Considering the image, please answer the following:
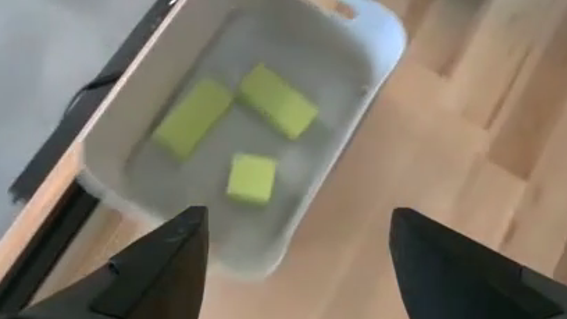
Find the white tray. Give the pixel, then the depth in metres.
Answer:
(368, 29), 0.313 metres

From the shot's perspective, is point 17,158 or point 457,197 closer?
point 457,197

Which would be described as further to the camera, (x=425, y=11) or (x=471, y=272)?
(x=425, y=11)

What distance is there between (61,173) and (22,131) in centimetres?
101.8

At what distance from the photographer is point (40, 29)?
4.091ft

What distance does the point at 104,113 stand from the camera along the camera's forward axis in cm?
27.0

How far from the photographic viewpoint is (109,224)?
0.33m

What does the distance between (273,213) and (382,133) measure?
108 mm

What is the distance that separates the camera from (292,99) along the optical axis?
0.34m

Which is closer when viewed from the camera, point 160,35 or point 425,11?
point 160,35

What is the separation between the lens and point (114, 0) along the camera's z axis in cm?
127.0

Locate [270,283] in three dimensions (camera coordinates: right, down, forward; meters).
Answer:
(-0.010, 0.090, 0.330)

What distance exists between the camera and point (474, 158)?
1.180 ft

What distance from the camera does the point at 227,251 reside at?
0.33 metres

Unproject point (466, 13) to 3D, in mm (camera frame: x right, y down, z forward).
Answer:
(156, -125, 388)

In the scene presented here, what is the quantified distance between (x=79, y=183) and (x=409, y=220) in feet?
0.95

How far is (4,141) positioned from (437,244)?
1.34 metres

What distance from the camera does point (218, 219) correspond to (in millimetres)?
334
